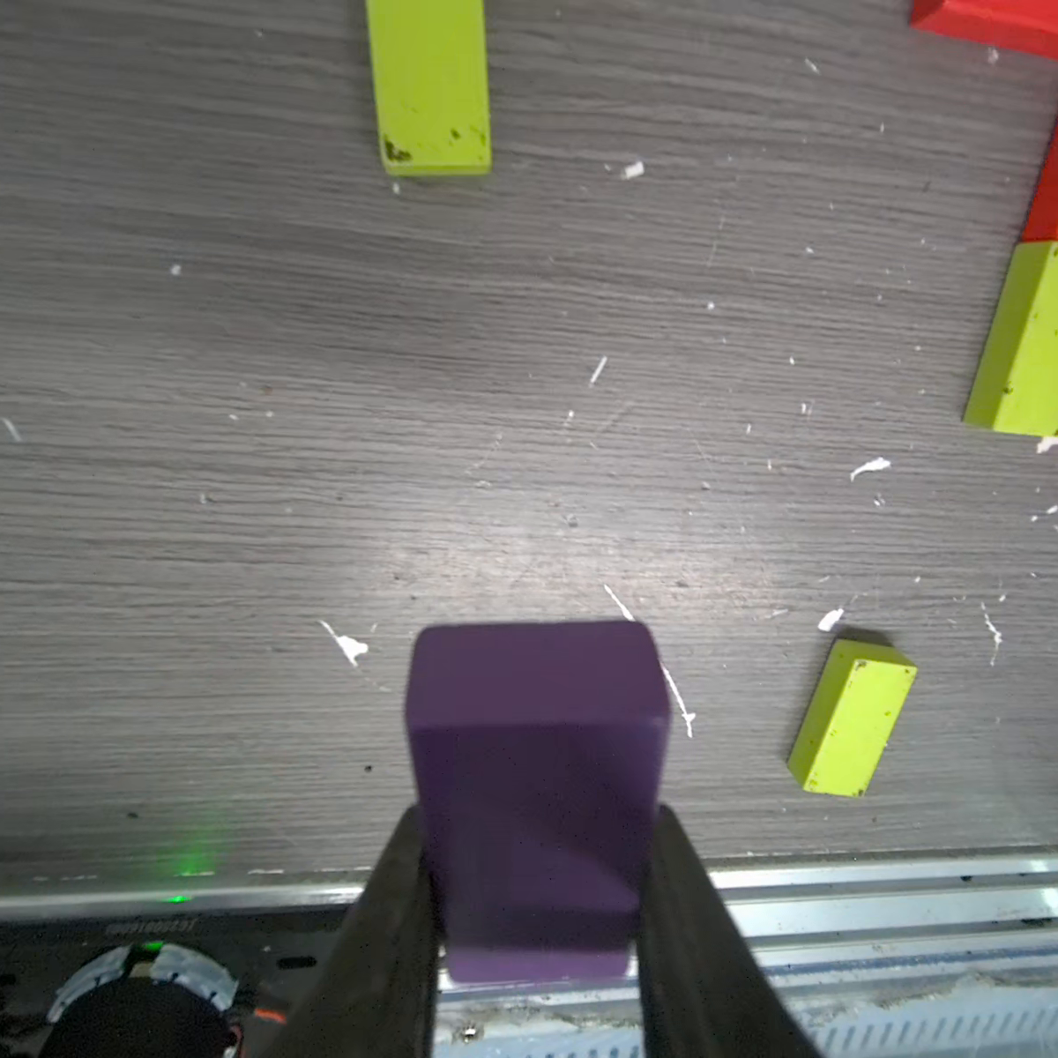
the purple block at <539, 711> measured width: 2.9 centimetres
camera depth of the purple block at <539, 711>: 6.6 centimetres
